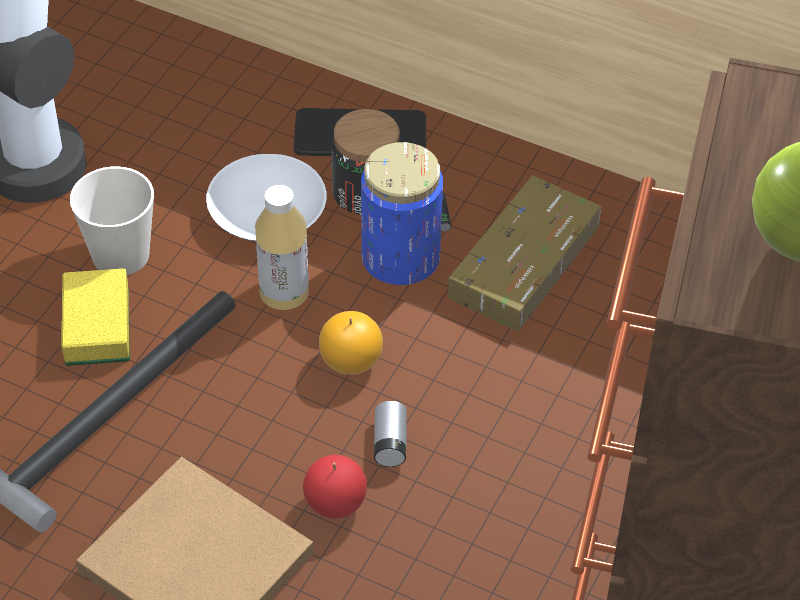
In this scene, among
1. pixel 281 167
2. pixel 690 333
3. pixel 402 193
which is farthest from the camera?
pixel 281 167

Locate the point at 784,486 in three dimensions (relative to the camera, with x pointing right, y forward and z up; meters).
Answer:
(0.270, 1.335, -0.131)

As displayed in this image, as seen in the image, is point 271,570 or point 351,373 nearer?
point 271,570

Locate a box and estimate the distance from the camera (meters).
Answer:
(194, 544), 1.864 meters

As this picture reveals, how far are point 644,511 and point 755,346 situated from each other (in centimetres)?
21.4

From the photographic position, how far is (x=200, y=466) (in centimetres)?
195.2

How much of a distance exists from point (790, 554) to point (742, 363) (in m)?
0.214

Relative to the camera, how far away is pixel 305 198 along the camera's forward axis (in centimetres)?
218.8

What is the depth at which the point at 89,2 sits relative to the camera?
7.930ft

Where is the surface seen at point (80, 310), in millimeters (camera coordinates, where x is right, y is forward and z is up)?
(-343, 2041, -11)

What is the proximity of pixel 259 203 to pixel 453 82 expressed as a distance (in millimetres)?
354

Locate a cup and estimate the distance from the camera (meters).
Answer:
[115, 207], 2.129 meters

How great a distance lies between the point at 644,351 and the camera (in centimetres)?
205.7

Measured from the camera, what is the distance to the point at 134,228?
205.4 cm

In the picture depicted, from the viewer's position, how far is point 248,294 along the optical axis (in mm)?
2103

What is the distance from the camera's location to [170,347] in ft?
6.633

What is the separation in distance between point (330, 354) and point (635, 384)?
12.88 inches

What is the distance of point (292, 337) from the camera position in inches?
81.26

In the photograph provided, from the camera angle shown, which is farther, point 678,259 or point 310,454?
point 310,454
